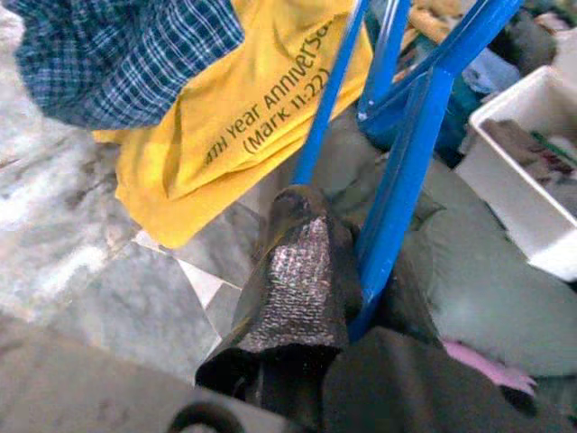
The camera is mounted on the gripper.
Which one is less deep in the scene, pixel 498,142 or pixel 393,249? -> Pixel 393,249.
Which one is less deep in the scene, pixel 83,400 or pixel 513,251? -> Pixel 83,400.
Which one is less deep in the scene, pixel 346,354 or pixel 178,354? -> Pixel 346,354.
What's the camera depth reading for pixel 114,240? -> 792mm.
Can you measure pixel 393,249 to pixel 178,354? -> 861mm.
